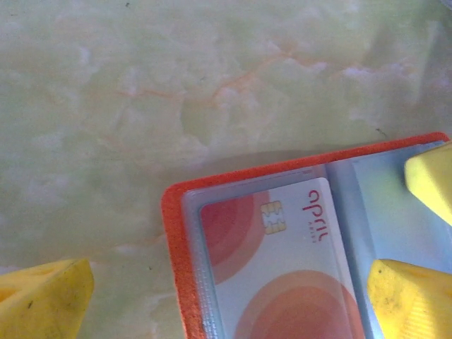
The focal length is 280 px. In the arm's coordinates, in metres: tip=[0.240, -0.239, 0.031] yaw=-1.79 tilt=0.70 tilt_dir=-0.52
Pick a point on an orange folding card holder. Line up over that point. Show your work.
Orange folding card holder: pixel (171, 200)
Where the gripper would land: (222, 251)
Offset right in the image ≈ -0.020 m
Offset up in the image ≈ 0.019 m
Image right, in the arm's axes = (cos(yaw), sin(yaw)) = (cos(-1.79), sin(-1.79)) = (-0.217, -0.976)
Image up, in the arm's axes = (-sin(yaw), cos(yaw)) = (0.976, -0.217)
Move = offset right · image right + offset up · image up = -0.020 · (-0.217, -0.976) + 0.019 · (0.976, -0.217) = (0.023, 0.015) m
Target = tip + move = (0.240, -0.239) + (0.023, 0.015) = (0.263, -0.224) m
Distance to move = √(0.023² + 0.015²) = 0.027 m
Lined up before moving (within 0.02 m)? 0.027 ≥ 0.02, so no
